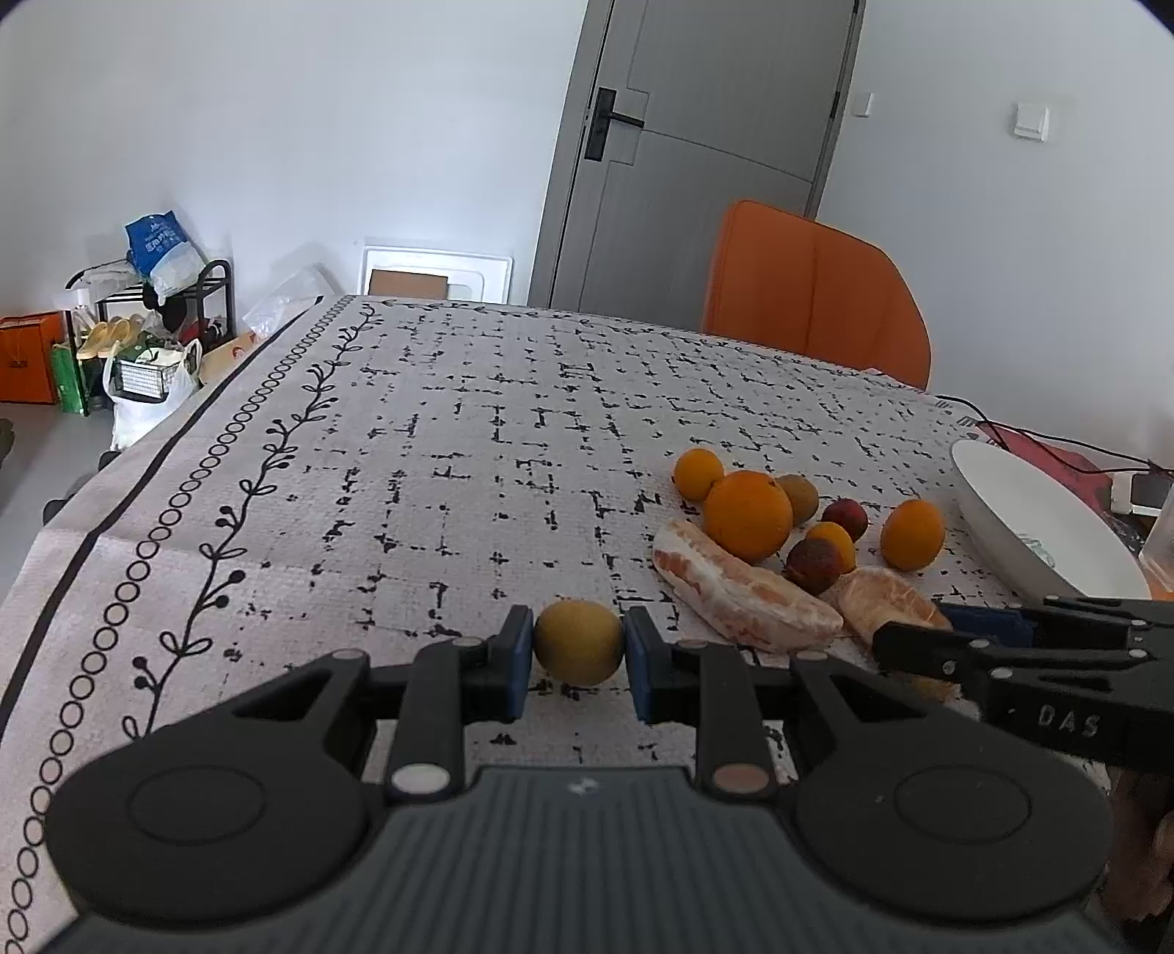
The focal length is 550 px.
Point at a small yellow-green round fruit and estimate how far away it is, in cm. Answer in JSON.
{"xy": [578, 650], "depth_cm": 13.4}
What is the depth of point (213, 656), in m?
0.140
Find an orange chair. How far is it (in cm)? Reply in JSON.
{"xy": [815, 294], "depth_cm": 80.7}
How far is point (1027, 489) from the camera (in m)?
0.345
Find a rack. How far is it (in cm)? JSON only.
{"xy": [147, 331], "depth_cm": 126.8}
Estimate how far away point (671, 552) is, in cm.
21.5
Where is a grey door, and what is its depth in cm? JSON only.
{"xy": [698, 147], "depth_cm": 143.3}
